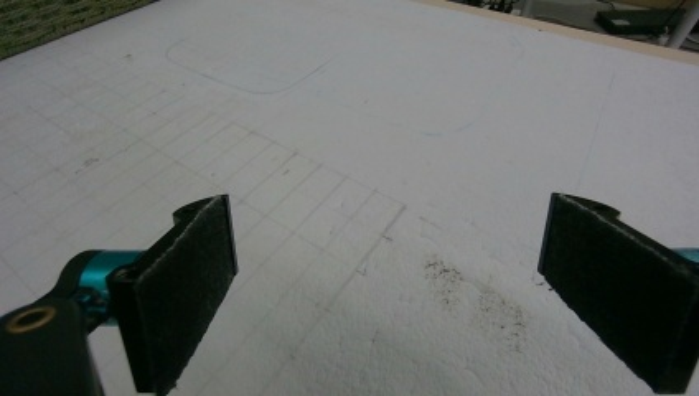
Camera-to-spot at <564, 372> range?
5.5 inches
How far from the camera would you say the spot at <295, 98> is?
10.6 inches
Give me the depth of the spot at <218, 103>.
10.6 inches
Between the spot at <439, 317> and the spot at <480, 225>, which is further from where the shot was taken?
the spot at <480, 225>
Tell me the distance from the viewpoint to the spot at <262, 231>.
7.4 inches
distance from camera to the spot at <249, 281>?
6.6 inches
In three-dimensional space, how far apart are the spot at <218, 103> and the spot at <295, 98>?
2.3 inches
